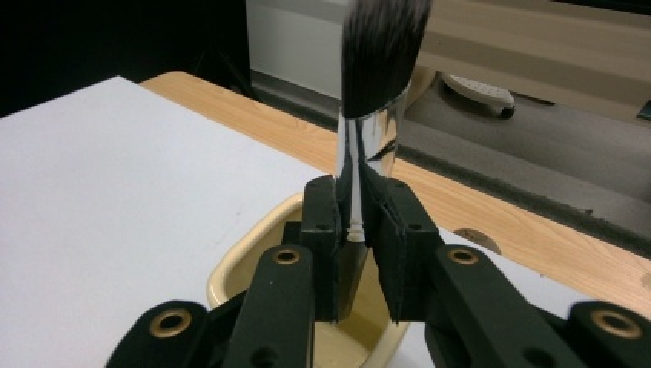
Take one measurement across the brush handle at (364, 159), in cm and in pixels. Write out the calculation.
Physical size ~ 1.5 cm
Endpoints: (338, 154), (392, 165)
Apparent size = sqrt((392 - 338)**2 + (165 - 154)**2) = 55 px
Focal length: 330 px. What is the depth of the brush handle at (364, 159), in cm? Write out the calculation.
Distance = focal length * physical size / apparent size = 330 * 1.5 / 55 = 9.0 cm
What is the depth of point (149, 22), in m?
1.136
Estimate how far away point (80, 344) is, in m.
0.219
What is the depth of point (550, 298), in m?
0.254
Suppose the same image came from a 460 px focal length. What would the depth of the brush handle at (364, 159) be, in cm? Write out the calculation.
Distance = focal length * physical size / apparent size = 460 * 1.5 / 55 = 12.5 cm
